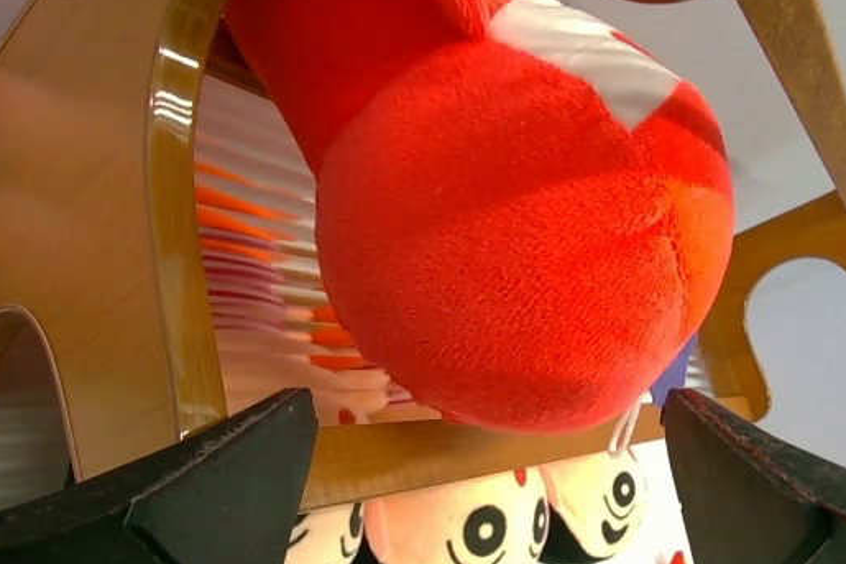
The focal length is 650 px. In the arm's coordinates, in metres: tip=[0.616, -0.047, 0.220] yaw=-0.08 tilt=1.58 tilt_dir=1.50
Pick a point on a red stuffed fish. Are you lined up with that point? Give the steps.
Red stuffed fish: pixel (524, 232)
Where the gripper would land, going straight down: (487, 398)
Gap right in the picture ≈ -0.022 m (measured parallel to the ground, though from here the point appears right of the landing spot)
Gap up in the picture ≈ 0.018 m
Picture right, in the arm's axes = (cos(yaw), sin(yaw)) = (cos(-0.08), sin(-0.08)) = (0.997, -0.080)
Picture up, in the arm's axes = (-sin(yaw), cos(yaw)) = (0.080, 0.997)
Move = gap right × picture right + gap up × picture up = -0.022 × (0.997, -0.080) + 0.018 × (0.080, 0.997) = (-0.020, 0.020) m
Target = tip + move = (0.616, -0.047) + (-0.020, 0.020) = (0.596, -0.027) m
Distance to move = √((-0.020)² + 0.020²) = 0.028 m
Lined up (within 0.02 m)? 0.028 ≥ 0.02, so no
